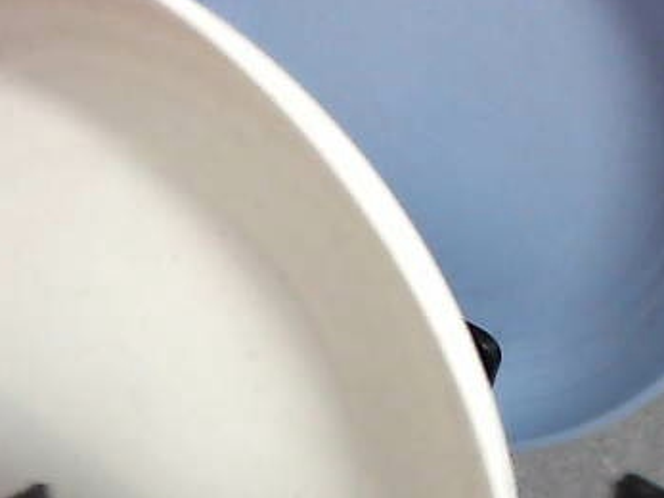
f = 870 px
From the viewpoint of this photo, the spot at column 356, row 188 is 107 mm away.
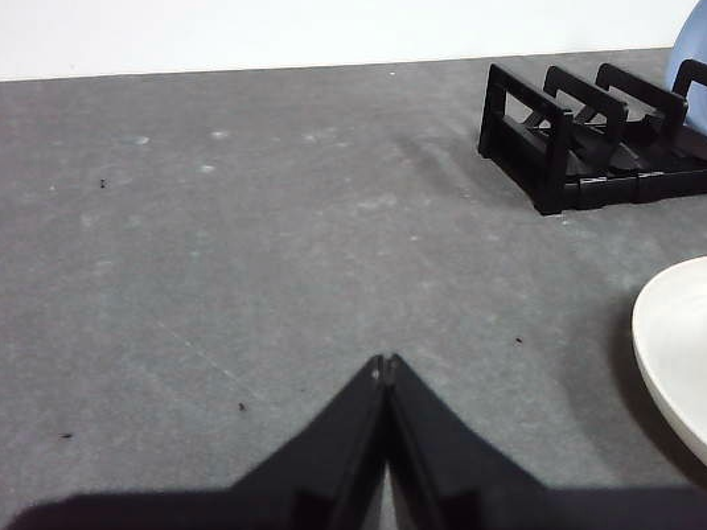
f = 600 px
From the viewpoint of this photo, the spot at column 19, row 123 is 557 mm away.
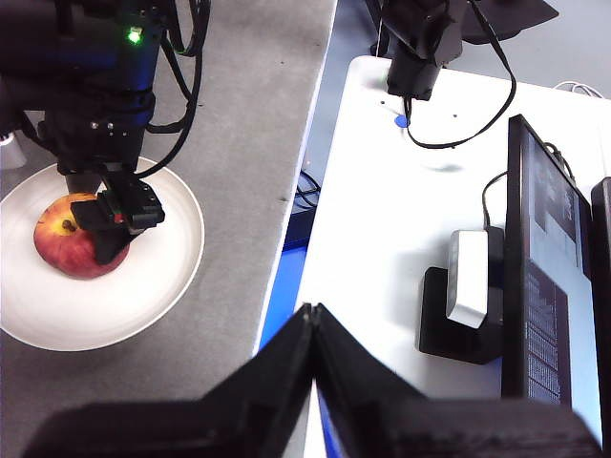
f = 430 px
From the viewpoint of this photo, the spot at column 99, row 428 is 53 mm away.
